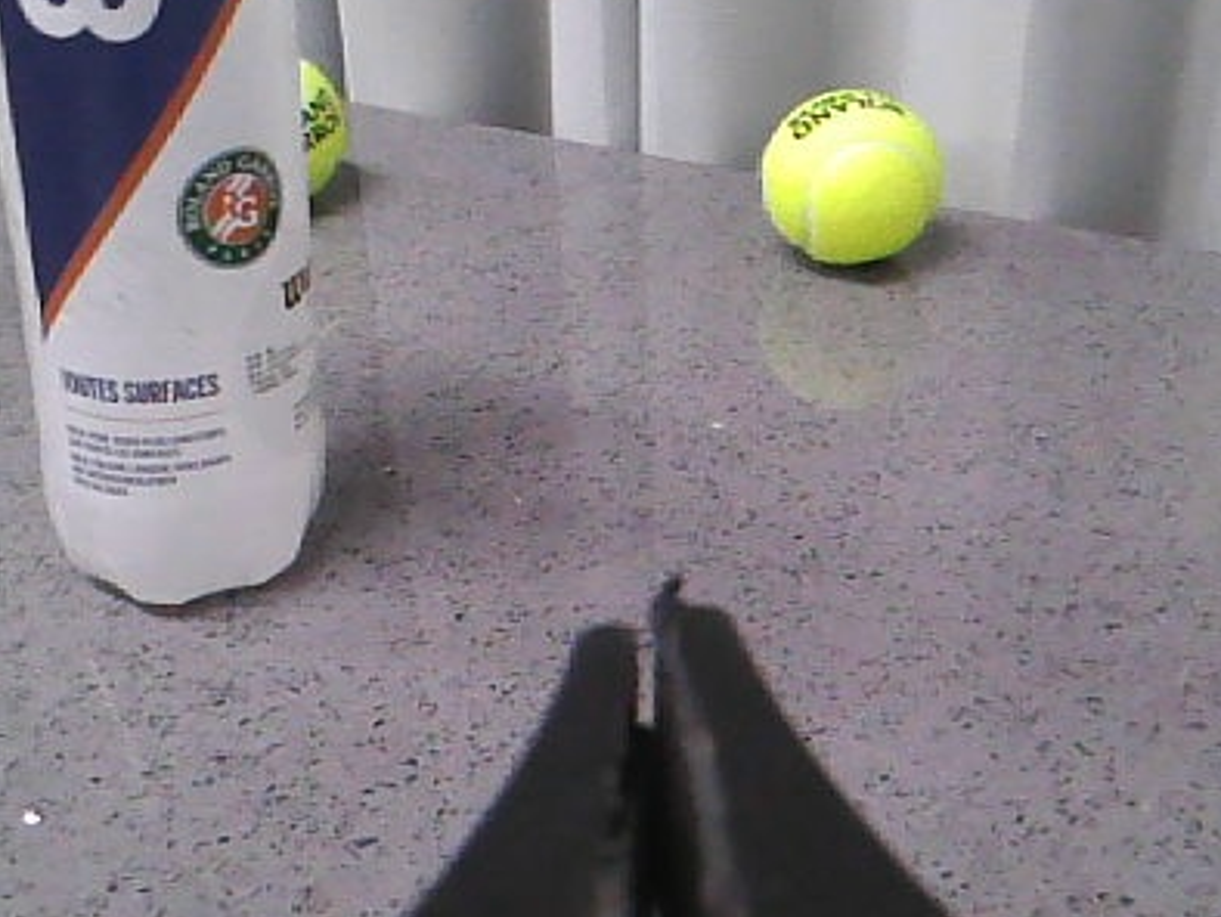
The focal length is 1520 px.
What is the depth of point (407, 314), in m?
0.57
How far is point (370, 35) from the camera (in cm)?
74.0
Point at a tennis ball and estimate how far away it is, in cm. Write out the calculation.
Position in the image: (856, 162)
Edges: (763, 178), (940, 178)
Size in pixels = 940 - 763 = 177 px
Actual size ≈ 6.6 cm
Distance = focal length × actual size / size in pixels = 1520 × 6.6 / 177 = 56.7 cm
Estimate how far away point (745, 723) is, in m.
0.09
